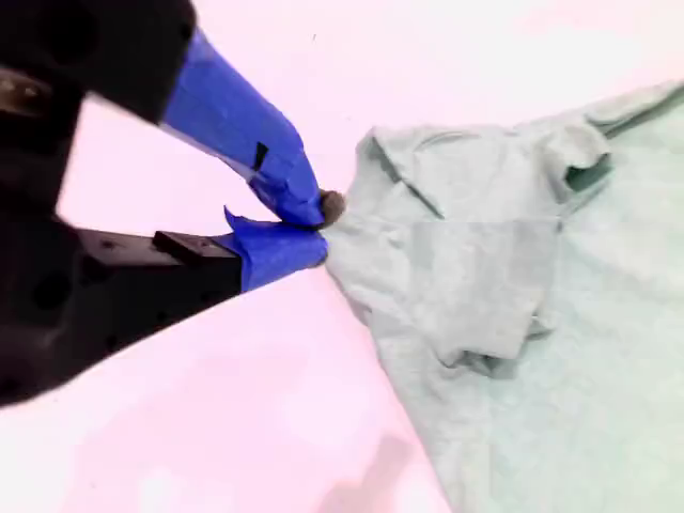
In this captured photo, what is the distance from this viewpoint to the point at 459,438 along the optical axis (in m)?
0.176

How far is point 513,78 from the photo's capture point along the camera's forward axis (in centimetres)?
25.0

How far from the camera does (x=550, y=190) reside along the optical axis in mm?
201

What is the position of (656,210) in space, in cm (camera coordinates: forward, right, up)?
(17.7, 13.2, 2.2)

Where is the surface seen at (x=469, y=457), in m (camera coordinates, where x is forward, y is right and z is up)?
(0.171, 0.051, -0.080)

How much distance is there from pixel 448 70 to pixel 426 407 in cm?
21.8

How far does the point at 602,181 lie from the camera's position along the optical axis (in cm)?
19.3

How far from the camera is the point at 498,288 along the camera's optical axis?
0.189 meters

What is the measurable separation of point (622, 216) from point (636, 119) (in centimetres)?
5.3

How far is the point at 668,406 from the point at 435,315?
0.303 feet

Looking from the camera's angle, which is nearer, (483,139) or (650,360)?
(650,360)

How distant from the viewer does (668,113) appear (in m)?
0.191

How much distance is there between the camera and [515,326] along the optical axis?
0.575 ft

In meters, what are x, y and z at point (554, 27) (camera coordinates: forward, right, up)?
(0.249, 0.125, 0.140)

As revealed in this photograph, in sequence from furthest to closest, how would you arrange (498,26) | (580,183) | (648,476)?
(498,26) > (580,183) > (648,476)

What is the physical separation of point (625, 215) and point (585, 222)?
16 millimetres

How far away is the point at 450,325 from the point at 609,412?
6.8 cm

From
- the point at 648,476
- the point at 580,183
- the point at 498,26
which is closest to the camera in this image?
the point at 648,476

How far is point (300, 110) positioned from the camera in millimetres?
352

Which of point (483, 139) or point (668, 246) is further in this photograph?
point (483, 139)

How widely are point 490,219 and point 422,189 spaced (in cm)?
4.3

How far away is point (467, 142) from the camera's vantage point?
0.235 m
